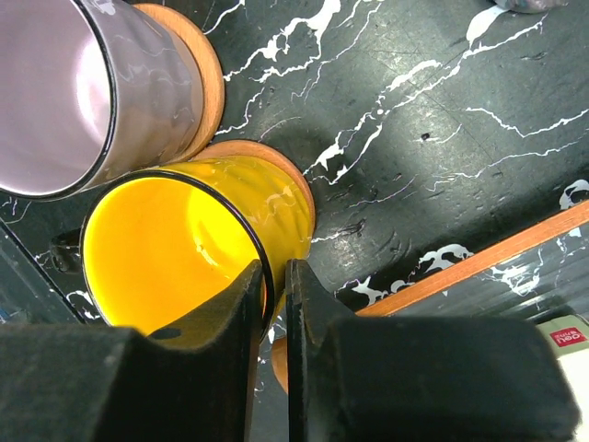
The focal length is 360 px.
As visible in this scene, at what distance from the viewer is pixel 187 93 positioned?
0.182 m

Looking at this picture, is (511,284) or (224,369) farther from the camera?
(511,284)

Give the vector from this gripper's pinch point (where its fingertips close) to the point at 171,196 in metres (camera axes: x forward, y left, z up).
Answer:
(0.028, 0.052, 0.030)

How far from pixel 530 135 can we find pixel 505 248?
60 millimetres

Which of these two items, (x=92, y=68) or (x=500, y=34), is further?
(x=92, y=68)

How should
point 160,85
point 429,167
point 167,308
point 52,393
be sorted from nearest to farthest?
point 52,393 < point 160,85 < point 167,308 < point 429,167

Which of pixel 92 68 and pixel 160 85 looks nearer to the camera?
pixel 160 85

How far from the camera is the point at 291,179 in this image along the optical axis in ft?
0.648

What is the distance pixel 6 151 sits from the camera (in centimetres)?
15.9

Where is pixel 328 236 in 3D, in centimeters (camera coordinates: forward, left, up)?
(22.4, -2.0, -0.7)

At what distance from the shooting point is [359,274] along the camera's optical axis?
22.8 cm

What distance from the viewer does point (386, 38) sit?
185 mm

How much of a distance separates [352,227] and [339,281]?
0.122 ft

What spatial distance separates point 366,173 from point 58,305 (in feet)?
0.884

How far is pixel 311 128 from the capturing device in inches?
8.13

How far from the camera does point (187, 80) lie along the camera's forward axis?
0.596ft

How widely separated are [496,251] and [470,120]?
0.069 m

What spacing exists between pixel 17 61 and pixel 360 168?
0.587 ft

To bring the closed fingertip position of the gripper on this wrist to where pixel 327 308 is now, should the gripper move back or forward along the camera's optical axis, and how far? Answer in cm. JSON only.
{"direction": "back", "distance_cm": 5.9}

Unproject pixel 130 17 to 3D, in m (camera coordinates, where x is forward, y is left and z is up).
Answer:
(0.146, 0.067, 0.084)

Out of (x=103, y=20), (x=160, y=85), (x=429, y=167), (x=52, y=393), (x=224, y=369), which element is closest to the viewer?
(x=52, y=393)

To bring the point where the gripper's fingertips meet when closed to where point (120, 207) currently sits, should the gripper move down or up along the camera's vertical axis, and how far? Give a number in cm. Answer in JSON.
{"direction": "up", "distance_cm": 2.4}

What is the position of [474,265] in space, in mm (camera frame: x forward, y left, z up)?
(181, -90, -21)

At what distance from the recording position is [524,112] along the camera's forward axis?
7.15 inches

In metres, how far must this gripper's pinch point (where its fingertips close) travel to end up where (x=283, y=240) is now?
0.011

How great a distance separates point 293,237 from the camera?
0.542 ft

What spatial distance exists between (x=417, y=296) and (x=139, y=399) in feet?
0.577
